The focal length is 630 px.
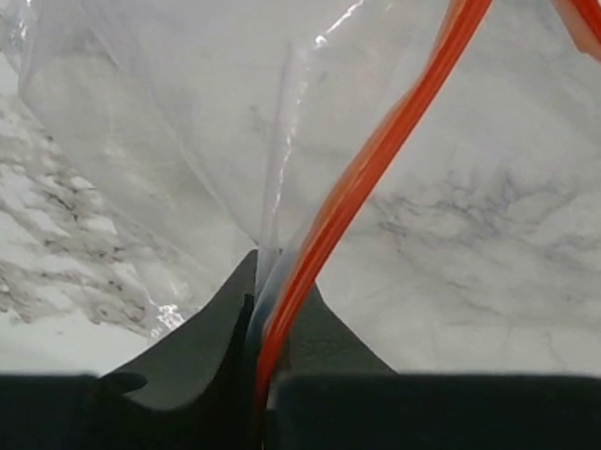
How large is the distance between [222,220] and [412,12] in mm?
135

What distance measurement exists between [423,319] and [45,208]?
0.21 m

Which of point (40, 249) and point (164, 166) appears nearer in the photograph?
point (164, 166)

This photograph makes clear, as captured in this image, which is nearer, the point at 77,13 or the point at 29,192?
the point at 77,13

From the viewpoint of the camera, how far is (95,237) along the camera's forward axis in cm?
33.8

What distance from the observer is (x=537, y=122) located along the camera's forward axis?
0.855 feet

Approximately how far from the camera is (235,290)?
0.12 m

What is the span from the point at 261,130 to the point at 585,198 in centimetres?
14.6

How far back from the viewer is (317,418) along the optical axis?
0.03 metres

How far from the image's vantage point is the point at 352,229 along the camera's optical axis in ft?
0.99

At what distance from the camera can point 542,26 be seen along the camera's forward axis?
0.804ft

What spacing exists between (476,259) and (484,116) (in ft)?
0.22

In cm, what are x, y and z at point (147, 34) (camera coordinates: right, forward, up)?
(-7.0, 28.3, 8.7)

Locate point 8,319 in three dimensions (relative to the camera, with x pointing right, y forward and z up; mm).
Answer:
(-173, 377, -56)

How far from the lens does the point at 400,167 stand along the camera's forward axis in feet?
0.93

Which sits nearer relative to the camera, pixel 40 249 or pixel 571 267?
pixel 571 267

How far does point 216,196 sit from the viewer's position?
31.0 cm
